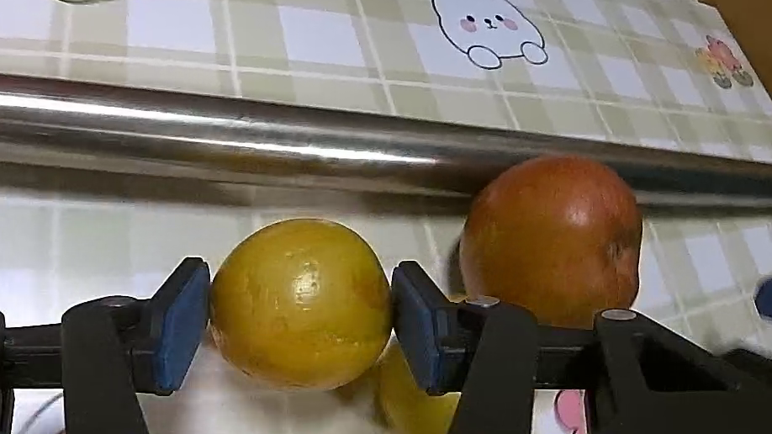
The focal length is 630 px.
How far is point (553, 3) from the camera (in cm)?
33.3
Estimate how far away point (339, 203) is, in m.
0.20
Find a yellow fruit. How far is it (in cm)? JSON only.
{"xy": [302, 304], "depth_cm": 12.8}
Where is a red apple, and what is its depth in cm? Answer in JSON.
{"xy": [554, 241], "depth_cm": 15.9}
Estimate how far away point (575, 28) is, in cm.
32.7
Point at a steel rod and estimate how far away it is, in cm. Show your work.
Position in the image: (142, 124)
Edge pixels: (250, 185), (259, 102)
Span in pixels = sqrt((259 - 250)^2 + (185 - 102)^2) = 83 px
Actual span: about 2.4 cm
Distance = focal length * actual span / span in pixels = 630 * 2.4 / 83 = 18.2 cm
